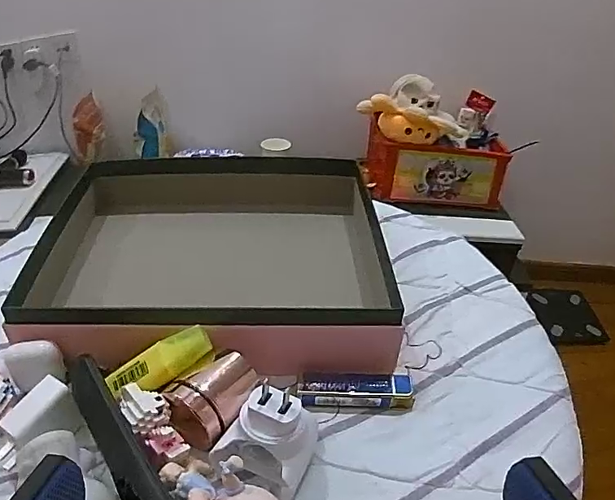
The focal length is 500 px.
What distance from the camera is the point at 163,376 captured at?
0.301 metres

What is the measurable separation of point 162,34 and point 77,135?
1.104ft

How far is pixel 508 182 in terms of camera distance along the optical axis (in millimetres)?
1481

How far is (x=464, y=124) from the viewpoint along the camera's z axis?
1306mm

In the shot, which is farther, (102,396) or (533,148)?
(533,148)

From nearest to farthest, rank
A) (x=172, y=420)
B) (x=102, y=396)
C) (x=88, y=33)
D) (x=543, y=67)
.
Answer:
(x=102, y=396)
(x=172, y=420)
(x=88, y=33)
(x=543, y=67)

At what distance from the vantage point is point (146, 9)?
1.131 meters

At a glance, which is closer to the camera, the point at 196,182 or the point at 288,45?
the point at 196,182

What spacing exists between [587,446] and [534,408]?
3.399 ft

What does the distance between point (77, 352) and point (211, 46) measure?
1.070 metres

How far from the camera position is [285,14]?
3.861 ft

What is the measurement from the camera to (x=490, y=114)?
53.27 inches

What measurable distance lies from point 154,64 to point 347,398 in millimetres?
1153

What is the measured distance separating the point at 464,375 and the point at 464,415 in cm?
3.8

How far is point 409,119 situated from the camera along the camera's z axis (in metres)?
1.075

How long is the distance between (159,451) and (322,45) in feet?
3.843

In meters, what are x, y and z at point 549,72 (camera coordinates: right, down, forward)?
(0.699, -0.538, 1.282)

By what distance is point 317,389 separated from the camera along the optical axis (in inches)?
12.77

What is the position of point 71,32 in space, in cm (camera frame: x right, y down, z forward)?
(-60.8, -59.3, 113.5)

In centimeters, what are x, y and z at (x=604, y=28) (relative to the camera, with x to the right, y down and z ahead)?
(86.9, -68.7, 119.7)

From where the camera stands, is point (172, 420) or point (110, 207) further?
point (110, 207)

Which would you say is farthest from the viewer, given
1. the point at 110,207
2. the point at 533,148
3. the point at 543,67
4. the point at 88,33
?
the point at 533,148

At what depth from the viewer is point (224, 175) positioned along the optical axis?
1.679 ft
